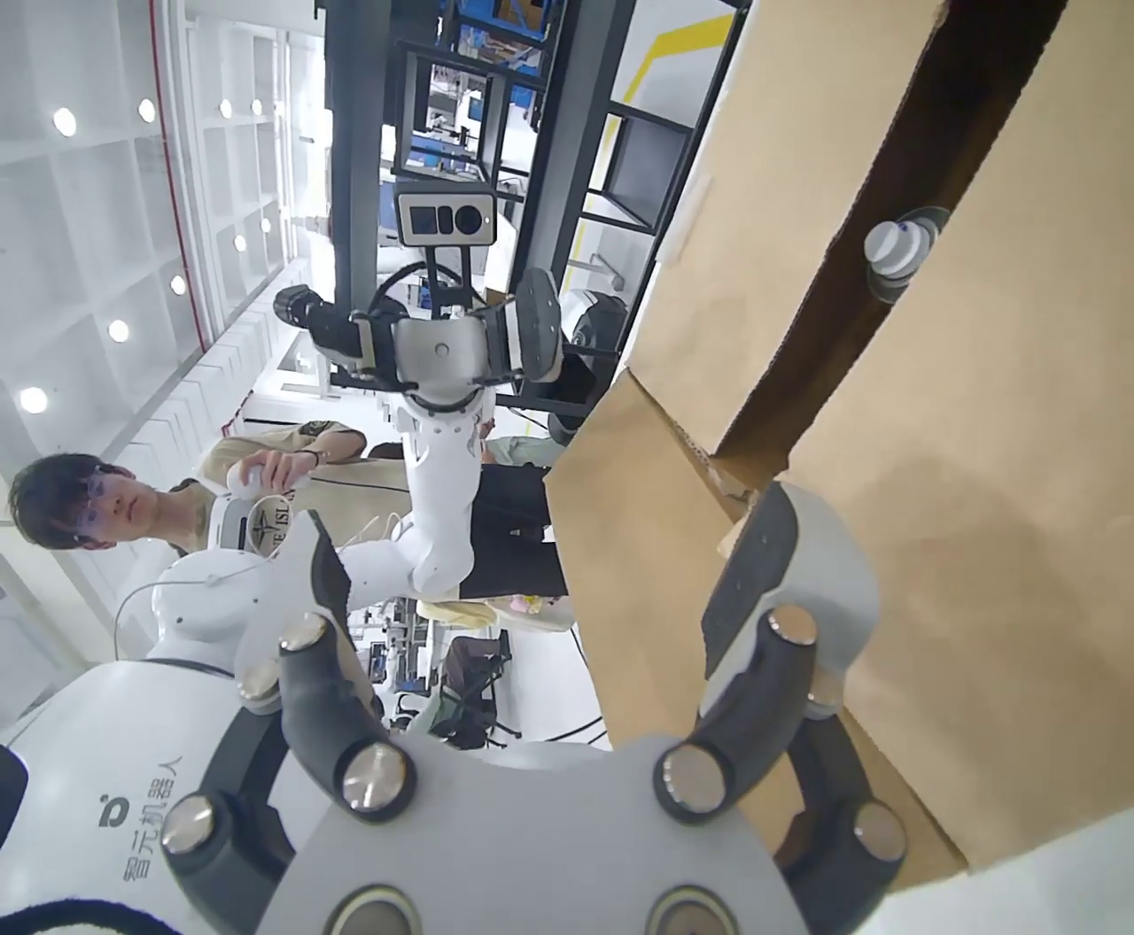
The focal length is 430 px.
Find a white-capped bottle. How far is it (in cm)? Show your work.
Position in the image: (894, 247)
Edges: (869, 287), (923, 207)
Span in the image = sqrt((923 - 869)^2 + (287 - 207)^2) = 97 px
Real span: about 3.7 cm
Distance from the camera = focal length * real span / span in the image = 430 * 3.7 / 97 = 16.4 cm
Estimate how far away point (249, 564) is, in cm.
47.9
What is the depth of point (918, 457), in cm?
12.3
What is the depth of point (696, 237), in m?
0.244
